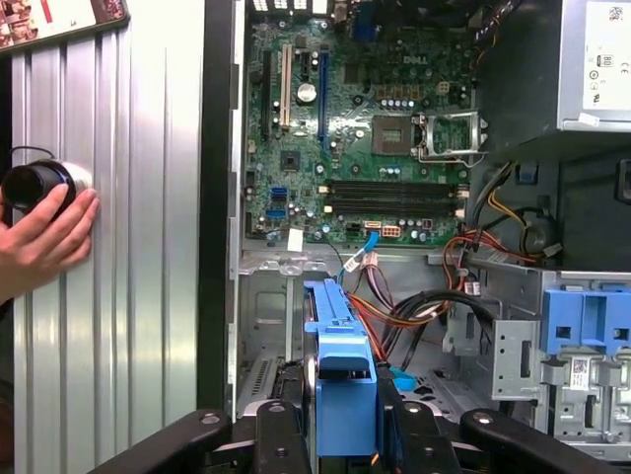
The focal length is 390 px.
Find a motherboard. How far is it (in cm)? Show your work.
Position in the image: (336, 173)
Edge pixels: (354, 243), (362, 40)
Span in pixels = sqrt((362 - 354)**2 + (243 - 40)**2) = 203 px
Real span ~ 22.7 cm
Depth = focal length * real span / span in pixels = 390 * 22.7 / 203 = 43.6 cm
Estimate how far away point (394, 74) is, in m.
0.429
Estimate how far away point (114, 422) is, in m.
0.465
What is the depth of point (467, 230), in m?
0.428
